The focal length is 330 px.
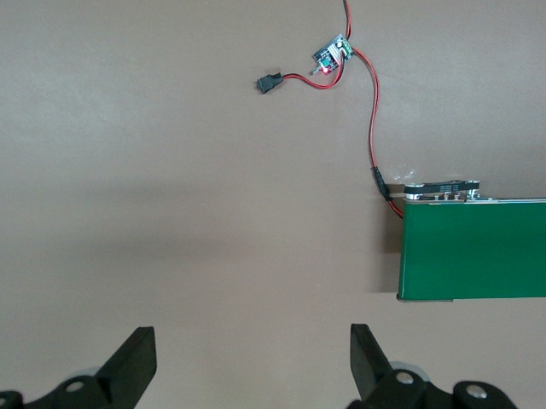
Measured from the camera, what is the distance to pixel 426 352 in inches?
23.62

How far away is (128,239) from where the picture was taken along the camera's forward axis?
549mm

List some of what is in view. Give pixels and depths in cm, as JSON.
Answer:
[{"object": "small circuit board", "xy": [332, 55], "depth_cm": 47.8}]

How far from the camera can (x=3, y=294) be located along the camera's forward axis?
1.869 ft

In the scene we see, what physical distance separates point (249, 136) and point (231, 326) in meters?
0.332

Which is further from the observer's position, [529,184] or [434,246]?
[529,184]

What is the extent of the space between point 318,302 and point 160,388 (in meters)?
0.342

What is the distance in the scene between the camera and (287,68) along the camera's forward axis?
0.490 metres

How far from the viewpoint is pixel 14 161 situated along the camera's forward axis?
519 millimetres

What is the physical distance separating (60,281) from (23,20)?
1.336 ft

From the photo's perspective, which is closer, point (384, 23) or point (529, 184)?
point (384, 23)

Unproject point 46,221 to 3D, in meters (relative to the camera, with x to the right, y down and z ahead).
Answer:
(-0.379, 0.023, 0.541)

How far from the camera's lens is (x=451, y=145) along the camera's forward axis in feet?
1.693

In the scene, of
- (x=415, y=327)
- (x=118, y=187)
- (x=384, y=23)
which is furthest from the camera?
(x=415, y=327)

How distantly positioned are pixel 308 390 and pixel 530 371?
412 mm

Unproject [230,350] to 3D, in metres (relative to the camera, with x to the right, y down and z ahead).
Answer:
(-0.082, 0.259, 0.598)

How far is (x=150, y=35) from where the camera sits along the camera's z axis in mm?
479

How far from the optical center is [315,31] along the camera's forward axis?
0.478 meters
